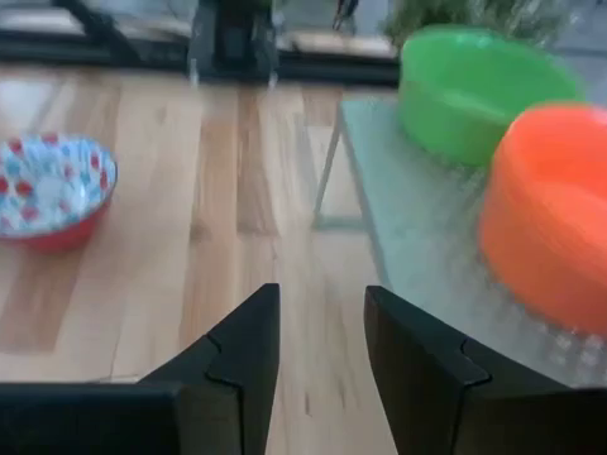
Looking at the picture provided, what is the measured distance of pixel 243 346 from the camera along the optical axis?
69 mm

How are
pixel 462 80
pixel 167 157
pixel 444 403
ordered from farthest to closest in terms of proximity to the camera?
pixel 167 157
pixel 462 80
pixel 444 403

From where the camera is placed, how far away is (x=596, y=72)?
2712 millimetres

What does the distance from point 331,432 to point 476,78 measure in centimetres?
27.2

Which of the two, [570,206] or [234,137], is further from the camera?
[234,137]

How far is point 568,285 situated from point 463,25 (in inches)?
12.21

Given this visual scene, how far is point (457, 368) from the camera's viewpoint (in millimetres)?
65

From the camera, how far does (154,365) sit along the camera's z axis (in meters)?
0.290

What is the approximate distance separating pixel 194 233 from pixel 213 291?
6.7cm

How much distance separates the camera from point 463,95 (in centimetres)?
31.2

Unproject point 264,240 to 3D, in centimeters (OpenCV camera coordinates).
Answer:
(-3.7, 1.3, 38.4)

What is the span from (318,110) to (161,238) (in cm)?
28.5

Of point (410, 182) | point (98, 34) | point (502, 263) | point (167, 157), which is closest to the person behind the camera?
point (502, 263)

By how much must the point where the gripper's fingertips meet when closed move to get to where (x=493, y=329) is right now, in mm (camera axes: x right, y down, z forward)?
(83, 28, 83)

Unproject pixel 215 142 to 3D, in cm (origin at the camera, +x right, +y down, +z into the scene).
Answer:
(-10.3, -9.9, 47.3)

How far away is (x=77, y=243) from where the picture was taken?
349 mm

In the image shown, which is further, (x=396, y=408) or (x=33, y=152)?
(x=33, y=152)

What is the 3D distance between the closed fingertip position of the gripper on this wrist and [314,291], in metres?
0.248

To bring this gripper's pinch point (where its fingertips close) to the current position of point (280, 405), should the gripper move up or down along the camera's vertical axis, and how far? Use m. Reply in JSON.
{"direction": "down", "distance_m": 0.106}

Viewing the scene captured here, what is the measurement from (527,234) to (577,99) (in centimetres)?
13.7

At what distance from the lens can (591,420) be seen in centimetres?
3.9

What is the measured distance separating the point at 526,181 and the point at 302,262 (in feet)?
0.737

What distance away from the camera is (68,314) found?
0.305 m

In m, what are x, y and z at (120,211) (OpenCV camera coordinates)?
(-0.175, -0.015, 0.381)

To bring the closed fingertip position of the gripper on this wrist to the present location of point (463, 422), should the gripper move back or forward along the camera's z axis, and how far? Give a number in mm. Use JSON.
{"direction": "back", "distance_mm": 49}

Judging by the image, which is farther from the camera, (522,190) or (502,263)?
(502,263)

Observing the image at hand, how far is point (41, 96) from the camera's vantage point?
0.485 m
